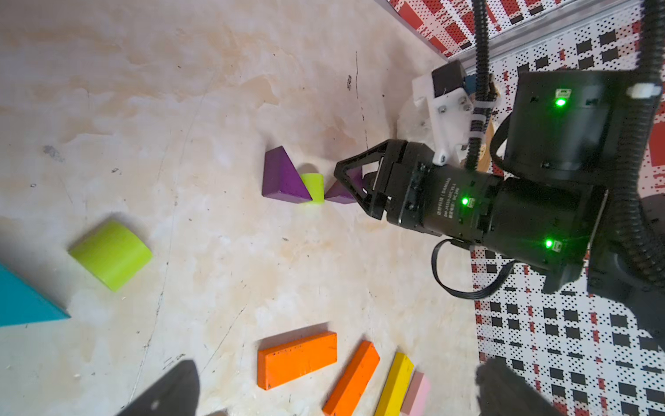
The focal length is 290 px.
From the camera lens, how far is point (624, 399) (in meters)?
0.506

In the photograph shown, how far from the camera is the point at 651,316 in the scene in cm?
15.2

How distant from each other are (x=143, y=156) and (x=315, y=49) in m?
0.235

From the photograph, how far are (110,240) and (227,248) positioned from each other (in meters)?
0.087

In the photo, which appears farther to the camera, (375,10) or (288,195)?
(375,10)

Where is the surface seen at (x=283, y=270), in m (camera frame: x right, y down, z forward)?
(-0.049, 0.059, 0.299)

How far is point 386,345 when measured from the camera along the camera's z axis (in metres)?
0.408

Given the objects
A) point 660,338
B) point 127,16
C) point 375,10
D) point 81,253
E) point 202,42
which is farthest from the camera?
point 375,10

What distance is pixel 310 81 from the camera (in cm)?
34.9

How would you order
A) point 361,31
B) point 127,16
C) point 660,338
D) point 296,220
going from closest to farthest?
point 660,338
point 127,16
point 296,220
point 361,31

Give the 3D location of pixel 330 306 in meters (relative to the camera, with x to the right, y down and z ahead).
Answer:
(-0.002, 0.106, 0.341)

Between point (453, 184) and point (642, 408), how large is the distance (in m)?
0.601

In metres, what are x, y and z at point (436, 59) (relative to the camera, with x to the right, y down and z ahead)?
(0.217, -0.290, 0.614)

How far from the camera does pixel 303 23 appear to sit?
35.0 centimetres

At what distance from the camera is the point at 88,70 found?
0.663ft

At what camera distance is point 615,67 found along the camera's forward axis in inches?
20.93

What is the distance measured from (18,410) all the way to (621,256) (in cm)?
34.5

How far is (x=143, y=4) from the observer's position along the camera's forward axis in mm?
230

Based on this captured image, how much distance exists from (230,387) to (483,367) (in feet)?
0.755

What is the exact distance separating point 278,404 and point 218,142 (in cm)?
23.4

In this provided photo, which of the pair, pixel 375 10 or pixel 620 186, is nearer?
pixel 620 186

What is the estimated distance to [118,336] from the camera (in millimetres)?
201

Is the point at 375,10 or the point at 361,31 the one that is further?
the point at 375,10
